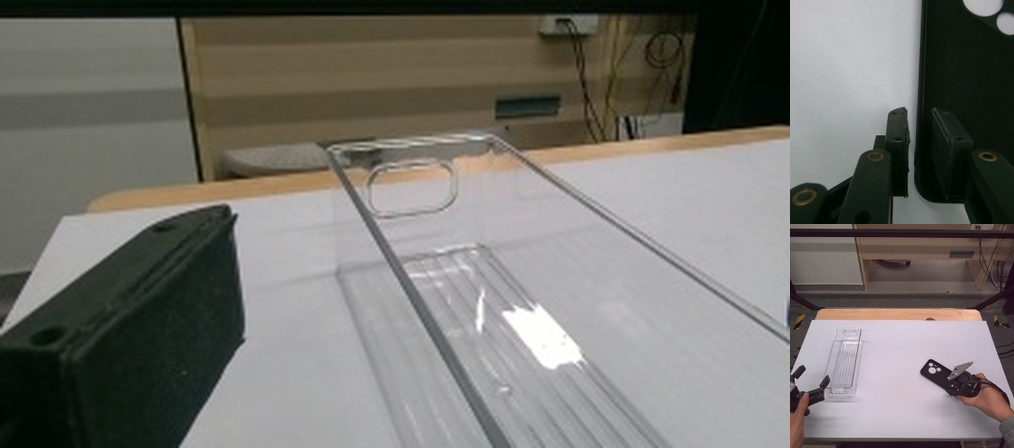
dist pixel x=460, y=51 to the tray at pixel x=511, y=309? Around 131.9 centimeters, point to point.
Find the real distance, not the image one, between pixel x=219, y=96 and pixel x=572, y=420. That's roughly 133.2 centimeters.
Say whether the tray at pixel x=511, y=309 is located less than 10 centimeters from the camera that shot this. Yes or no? no
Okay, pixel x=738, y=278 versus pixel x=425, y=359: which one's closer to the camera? Pixel x=425, y=359 is closest.
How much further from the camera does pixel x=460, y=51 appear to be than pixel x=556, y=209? Around 124.1 centimeters deeper.
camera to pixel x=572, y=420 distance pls That's 22.8 centimeters.
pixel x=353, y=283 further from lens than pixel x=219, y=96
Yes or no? no
